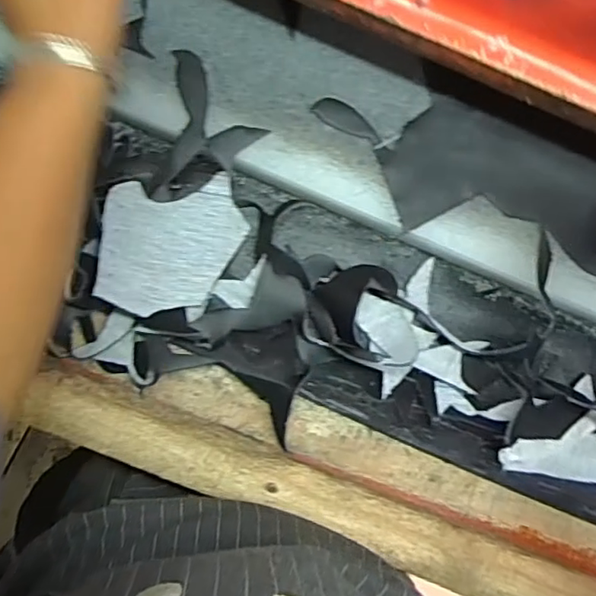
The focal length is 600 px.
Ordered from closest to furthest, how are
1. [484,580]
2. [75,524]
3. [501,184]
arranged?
[75,524] → [484,580] → [501,184]

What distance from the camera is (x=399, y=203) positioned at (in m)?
0.453

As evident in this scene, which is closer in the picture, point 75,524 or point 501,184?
point 75,524

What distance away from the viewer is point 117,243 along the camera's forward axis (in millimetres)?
436

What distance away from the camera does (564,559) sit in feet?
1.515

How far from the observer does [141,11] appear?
44.4 centimetres

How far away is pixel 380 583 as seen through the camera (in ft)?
1.070

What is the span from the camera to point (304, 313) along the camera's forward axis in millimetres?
455

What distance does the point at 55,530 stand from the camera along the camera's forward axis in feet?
1.221

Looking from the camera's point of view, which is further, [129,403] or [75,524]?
[129,403]

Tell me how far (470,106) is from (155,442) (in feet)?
1.110

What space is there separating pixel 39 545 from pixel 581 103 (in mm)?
441

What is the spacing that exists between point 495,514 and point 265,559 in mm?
260

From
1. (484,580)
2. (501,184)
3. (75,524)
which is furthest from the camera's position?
(501,184)

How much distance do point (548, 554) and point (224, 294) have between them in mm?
309

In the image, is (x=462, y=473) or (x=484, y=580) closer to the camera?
(x=484, y=580)

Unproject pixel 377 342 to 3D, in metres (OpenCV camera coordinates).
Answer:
(0.062, 0.034, 0.474)

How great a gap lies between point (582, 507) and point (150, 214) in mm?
390

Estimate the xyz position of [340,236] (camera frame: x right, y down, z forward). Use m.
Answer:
(0.034, -0.050, 0.485)

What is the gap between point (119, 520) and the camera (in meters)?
0.364

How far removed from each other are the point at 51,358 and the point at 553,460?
0.383m

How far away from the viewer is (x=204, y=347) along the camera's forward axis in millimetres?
441

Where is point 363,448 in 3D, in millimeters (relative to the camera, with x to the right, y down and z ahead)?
(49, 113, 458)
